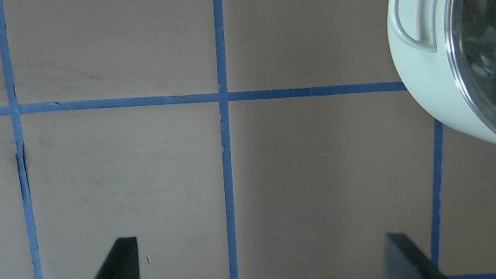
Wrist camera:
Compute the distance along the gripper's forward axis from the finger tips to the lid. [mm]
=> 250
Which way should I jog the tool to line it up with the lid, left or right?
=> right
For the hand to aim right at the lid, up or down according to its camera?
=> up
